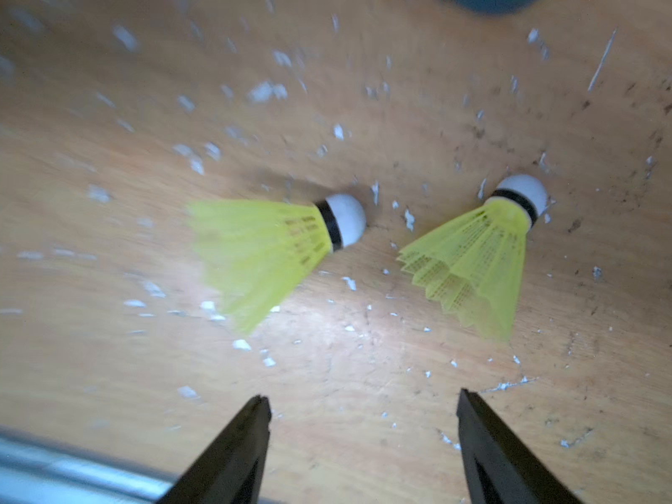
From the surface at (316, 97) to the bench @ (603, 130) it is 16.3 centimetres.
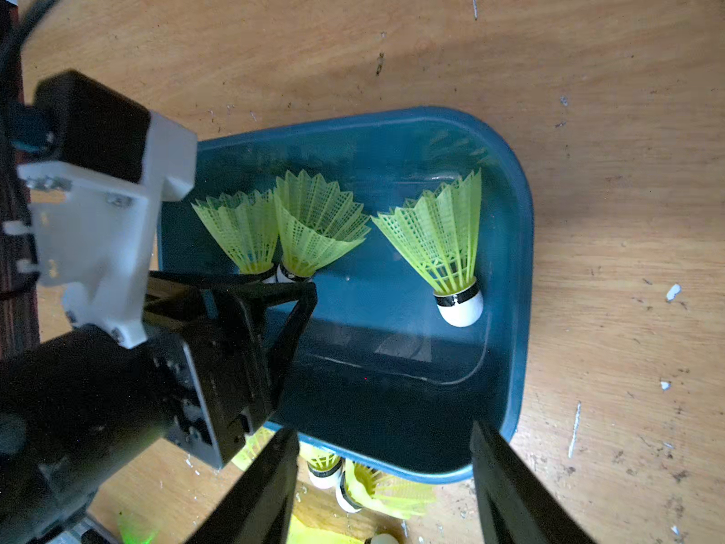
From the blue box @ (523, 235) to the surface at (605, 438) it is 12.9 centimetres.
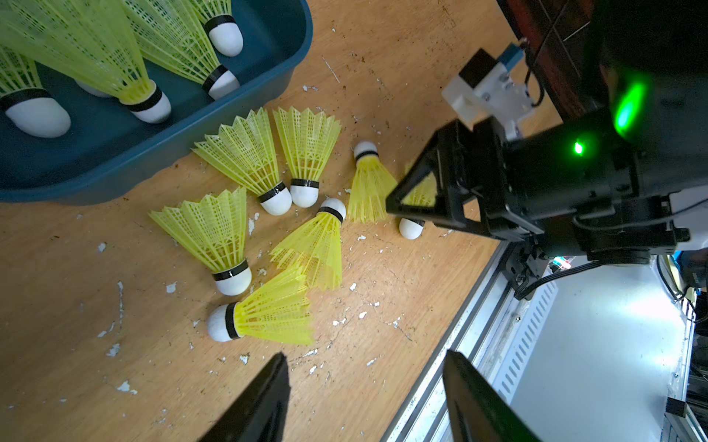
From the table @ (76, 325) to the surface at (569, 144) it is 34.7 centimetres.
